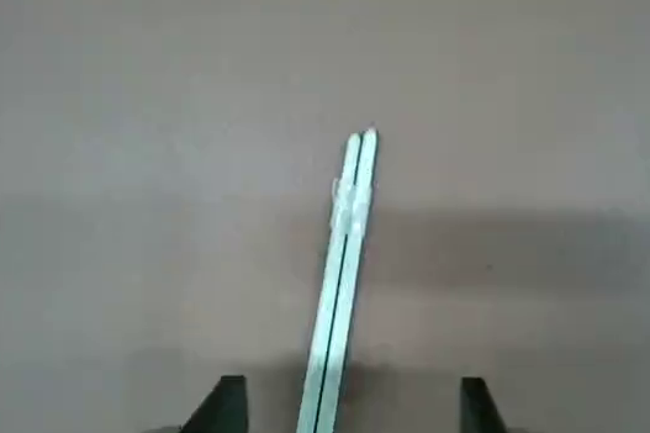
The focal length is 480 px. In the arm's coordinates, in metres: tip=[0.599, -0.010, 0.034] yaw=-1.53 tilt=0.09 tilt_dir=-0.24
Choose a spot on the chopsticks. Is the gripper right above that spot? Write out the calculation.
Chopsticks: at (339, 292)
Spot straight below the gripper: (359, 361)
Error right in the image: about -0.008 m
Error up in the image: about 0.028 m
Image right, in the arm's axes = (cos(yaw), sin(yaw)) = (cos(-1.53), sin(-1.53)) = (0.041, -0.999)
Image up, in the arm's axes = (-sin(yaw), cos(yaw)) = (0.999, 0.041)
Move = error right * image right + error up * image up = -0.008 * (0.041, -0.999) + 0.028 * (0.999, 0.041) = (0.028, 0.009) m
Target = tip + move = (0.599, -0.010) + (0.028, 0.009) = (0.627, -0.001) m
Distance to move = sqrt(0.028^2 + 0.009^2) = 0.029 m
Lined up (within 0.02 m)? 0.029 >= 0.02, so no
